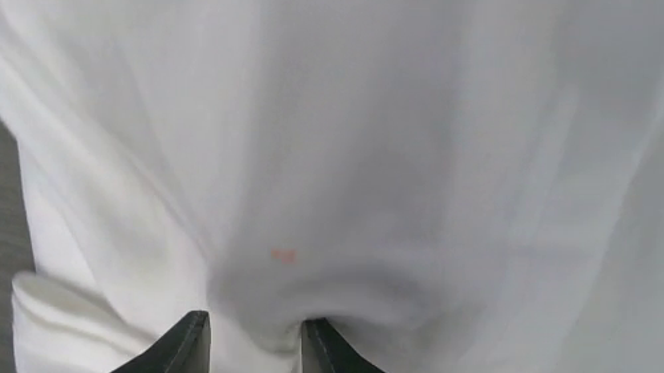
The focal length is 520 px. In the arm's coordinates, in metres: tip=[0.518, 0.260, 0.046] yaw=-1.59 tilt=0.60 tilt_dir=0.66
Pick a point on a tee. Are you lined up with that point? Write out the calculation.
Tee: at (367, 100)
Spot straight below the gripper: (263, 308)
Error right in the image ≈ 0.025 m
Error up in the image ≈ 0.061 m
Image right, in the arm's axes = (cos(yaw), sin(yaw)) = (cos(-1.59), sin(-1.59)) = (-0.019, -1.000)
Image up, in the arm's axes = (-sin(yaw), cos(yaw)) = (1.000, -0.019)
Move = error right × image right + error up × image up = 0.025 × (-0.019, -1.000) + 0.061 × (1.000, -0.019) = (0.061, -0.026) m
Target = tip + move = (0.518, 0.260) + (0.061, -0.026) = (0.579, 0.234) m
Distance to move = √(0.061² + (-0.026)²) = 0.066 m
Lined up (within 0.02 m)? 0.066 ≥ 0.02, so no
